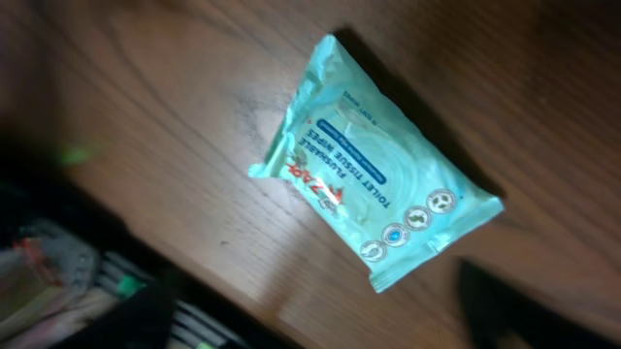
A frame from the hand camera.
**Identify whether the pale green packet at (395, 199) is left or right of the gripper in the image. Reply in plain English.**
Right.

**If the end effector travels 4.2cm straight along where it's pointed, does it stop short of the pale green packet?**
yes

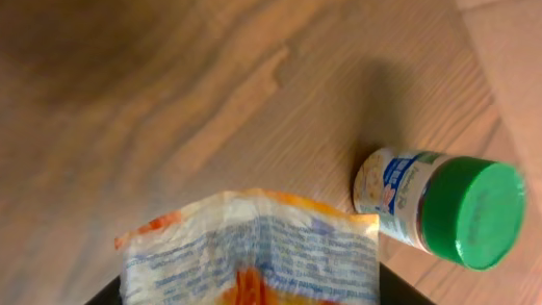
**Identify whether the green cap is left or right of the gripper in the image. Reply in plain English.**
Right.

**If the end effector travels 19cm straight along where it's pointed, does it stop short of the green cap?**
no

